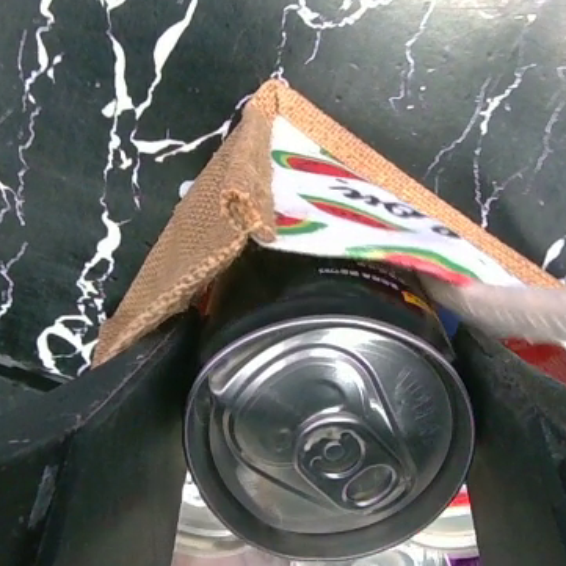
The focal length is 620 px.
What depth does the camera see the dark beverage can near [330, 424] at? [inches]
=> Depth: 4.5 in.
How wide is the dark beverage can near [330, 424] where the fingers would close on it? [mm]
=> Approximately 55 mm.
